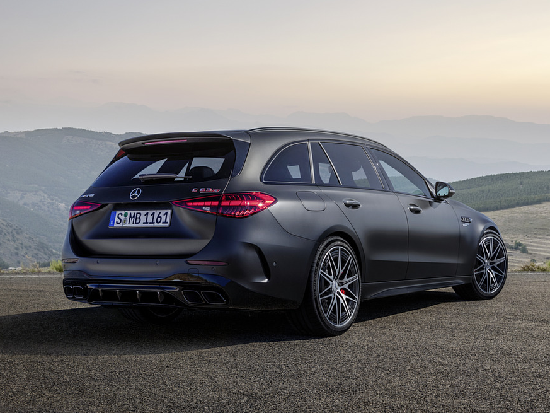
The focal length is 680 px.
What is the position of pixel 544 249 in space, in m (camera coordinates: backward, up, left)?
(-52.13, -3.29, -20.63)

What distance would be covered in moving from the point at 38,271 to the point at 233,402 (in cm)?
1165

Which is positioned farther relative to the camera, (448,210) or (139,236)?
(448,210)

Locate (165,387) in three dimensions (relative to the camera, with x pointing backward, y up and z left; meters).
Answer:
(-3.98, -1.06, 0.64)

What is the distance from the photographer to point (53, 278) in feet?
38.5

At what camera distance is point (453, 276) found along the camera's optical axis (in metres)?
7.45

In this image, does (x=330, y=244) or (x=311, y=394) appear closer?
(x=311, y=394)

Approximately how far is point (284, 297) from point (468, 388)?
1684mm

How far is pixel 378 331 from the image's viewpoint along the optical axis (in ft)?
19.1

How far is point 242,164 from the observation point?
17.2 ft

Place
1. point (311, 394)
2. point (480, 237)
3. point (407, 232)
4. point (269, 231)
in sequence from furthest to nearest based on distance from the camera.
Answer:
point (480, 237), point (407, 232), point (269, 231), point (311, 394)

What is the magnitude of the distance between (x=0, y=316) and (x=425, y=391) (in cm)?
463

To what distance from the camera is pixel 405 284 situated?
6644mm

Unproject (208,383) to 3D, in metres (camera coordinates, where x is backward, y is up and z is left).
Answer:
(-4.08, -1.06, 0.40)

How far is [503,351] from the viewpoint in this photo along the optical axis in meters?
4.94

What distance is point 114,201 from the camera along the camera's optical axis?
17.8 feet

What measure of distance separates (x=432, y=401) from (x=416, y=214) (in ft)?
11.2

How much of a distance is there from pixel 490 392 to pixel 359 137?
11.7ft

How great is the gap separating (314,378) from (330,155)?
258 cm

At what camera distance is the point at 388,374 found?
4.23m

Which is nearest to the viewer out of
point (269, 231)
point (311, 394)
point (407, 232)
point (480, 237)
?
point (311, 394)

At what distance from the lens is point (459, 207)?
25.5ft
